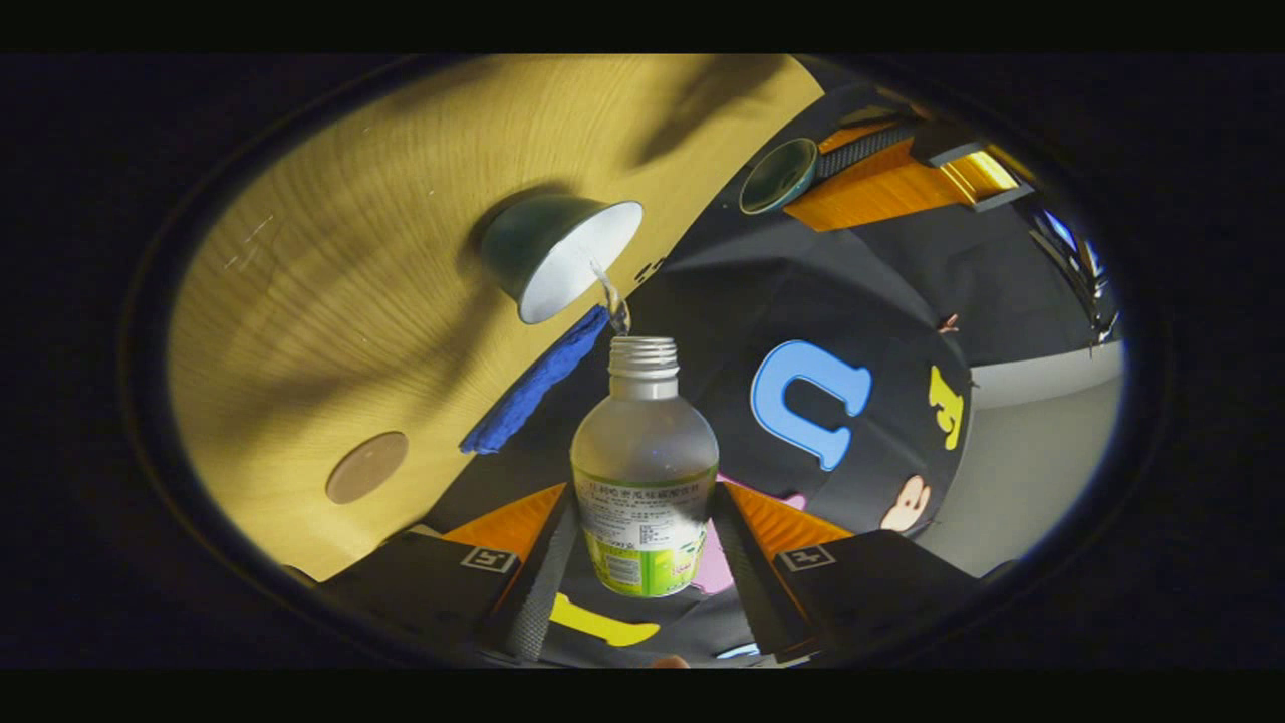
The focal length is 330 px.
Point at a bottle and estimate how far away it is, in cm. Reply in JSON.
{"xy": [645, 445], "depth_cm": 11.5}
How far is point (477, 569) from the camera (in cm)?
7.0
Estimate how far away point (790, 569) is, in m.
0.071
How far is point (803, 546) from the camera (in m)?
0.086
